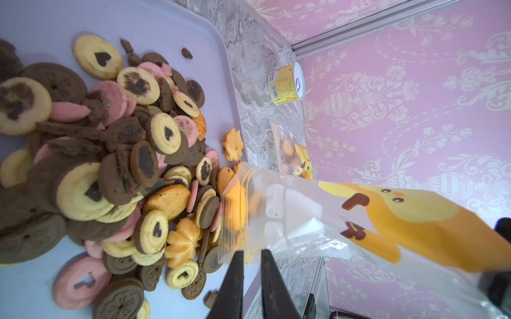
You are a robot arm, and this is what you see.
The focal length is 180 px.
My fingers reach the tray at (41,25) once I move 13.6cm to the left, 10.7cm up and 7.6cm forward.
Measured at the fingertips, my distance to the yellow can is 35.6cm.
